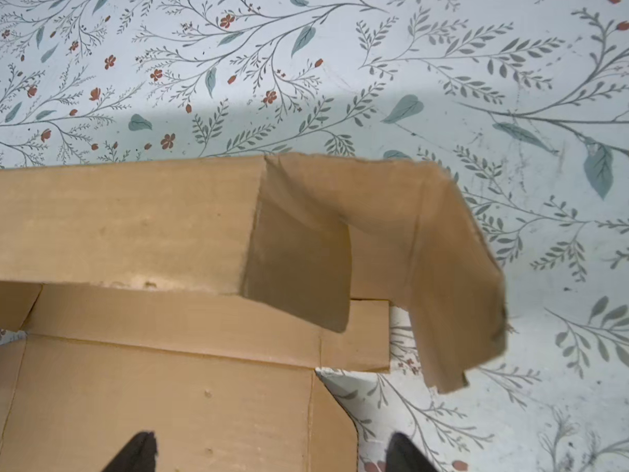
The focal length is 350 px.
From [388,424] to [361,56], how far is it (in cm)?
27.1

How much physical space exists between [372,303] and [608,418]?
0.138 meters

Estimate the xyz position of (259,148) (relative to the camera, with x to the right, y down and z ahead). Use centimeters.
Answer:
(-5.1, -7.2, 30.9)

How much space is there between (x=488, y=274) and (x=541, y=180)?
189 millimetres

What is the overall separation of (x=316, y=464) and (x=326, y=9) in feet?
1.160

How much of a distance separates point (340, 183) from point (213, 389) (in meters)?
0.203

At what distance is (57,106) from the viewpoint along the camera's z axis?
1.243ft

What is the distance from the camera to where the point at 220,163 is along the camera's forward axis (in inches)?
4.45

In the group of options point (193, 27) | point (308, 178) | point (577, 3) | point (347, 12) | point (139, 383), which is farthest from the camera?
point (193, 27)

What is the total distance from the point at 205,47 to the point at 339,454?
1.189 feet

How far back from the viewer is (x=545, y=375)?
224 mm

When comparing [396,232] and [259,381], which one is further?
[259,381]

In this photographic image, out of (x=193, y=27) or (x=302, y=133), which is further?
(x=193, y=27)

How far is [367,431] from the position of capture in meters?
0.230

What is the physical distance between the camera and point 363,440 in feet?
0.751

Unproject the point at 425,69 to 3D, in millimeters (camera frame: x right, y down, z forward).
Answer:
(85, -124, 297)

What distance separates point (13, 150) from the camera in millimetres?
376

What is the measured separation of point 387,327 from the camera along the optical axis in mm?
241

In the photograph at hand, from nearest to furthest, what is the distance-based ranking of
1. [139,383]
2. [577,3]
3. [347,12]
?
[139,383], [577,3], [347,12]

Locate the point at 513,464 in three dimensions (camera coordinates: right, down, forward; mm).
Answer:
(114, 125, 214)

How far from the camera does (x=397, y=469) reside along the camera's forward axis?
8.9 cm

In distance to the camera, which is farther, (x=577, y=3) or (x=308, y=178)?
(x=577, y=3)

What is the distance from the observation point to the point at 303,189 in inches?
4.66
